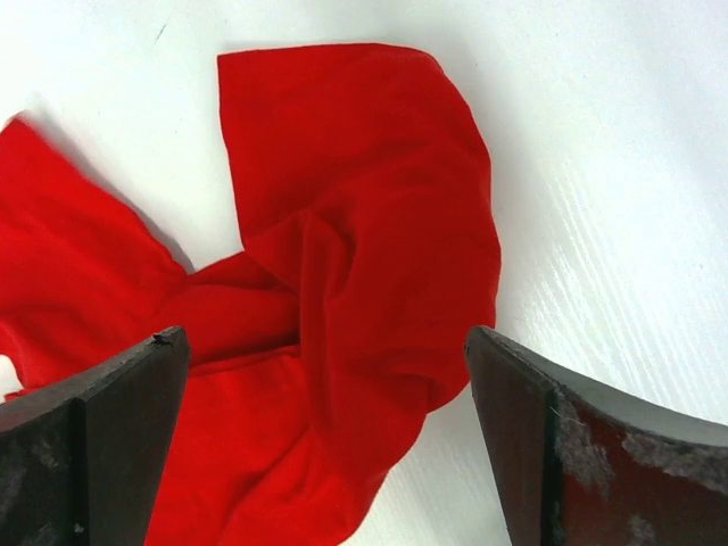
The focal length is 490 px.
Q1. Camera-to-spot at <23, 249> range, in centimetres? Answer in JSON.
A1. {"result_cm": 31.3}

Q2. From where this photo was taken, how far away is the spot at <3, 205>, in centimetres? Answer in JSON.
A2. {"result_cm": 31.1}

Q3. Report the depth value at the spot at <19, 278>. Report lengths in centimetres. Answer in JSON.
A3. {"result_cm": 31.5}

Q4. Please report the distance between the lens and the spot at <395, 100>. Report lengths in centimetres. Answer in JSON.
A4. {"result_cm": 25.3}

